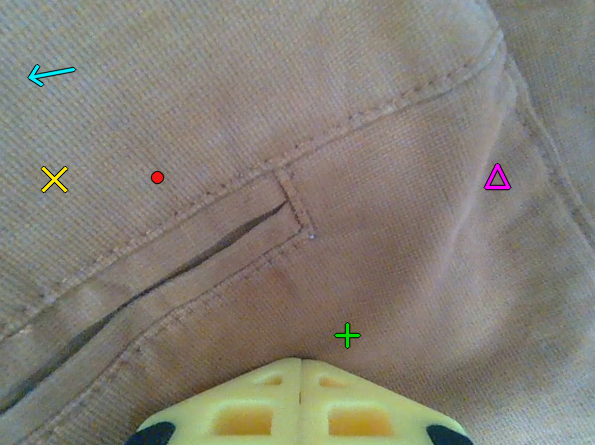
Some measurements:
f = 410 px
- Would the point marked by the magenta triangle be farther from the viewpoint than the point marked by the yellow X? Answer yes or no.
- yes
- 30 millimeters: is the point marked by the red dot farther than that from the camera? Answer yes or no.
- yes
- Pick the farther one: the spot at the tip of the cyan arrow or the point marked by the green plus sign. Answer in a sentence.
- As for the spot at the tip of the cyan arrow and the point marked by the green plus sign, the farther away is the point marked by the green plus sign.
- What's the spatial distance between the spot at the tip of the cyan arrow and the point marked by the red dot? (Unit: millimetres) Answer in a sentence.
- The spot at the tip of the cyan arrow and the point marked by the red dot sit about 24 millimeters from each other.
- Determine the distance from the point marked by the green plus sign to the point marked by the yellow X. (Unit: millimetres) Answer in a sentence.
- The 3D distance between the point marked by the green plus sign and the point marked by the yellow X comes to 62 millimeters.
